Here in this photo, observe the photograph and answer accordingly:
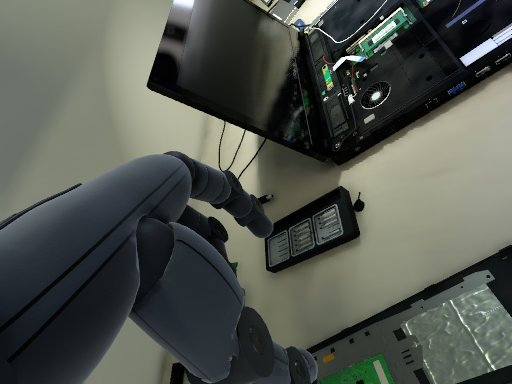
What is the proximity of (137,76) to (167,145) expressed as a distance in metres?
0.21

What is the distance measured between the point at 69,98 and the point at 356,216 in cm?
63.3

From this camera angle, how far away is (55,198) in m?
0.08

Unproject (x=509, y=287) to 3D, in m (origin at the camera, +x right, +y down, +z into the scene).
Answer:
(0.206, 0.077, 0.247)

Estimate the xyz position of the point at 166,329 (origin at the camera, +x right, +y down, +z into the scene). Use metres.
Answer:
(-0.024, 0.038, 0.084)

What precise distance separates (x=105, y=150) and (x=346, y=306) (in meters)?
0.58

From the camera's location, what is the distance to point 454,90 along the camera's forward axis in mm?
344

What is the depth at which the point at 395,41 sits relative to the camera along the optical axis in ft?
1.41

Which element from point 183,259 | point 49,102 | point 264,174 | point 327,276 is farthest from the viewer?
point 49,102

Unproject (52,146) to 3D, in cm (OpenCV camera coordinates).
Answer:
(-39.4, -8.8, 59.0)

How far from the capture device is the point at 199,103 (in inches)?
13.68

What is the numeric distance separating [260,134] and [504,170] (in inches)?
10.01

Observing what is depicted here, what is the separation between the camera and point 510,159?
28.6 cm

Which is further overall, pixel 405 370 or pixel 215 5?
pixel 215 5

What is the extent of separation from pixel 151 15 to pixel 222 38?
63.8 cm

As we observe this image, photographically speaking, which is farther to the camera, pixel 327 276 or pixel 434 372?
pixel 327 276

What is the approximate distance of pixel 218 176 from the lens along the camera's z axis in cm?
15.9

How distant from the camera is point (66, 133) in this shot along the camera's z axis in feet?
2.03

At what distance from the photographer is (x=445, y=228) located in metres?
0.30

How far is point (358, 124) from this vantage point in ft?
1.38

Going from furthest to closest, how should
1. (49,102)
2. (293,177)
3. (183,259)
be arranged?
(49,102) > (293,177) > (183,259)

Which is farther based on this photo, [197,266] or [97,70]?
[97,70]

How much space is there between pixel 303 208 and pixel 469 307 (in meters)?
0.23
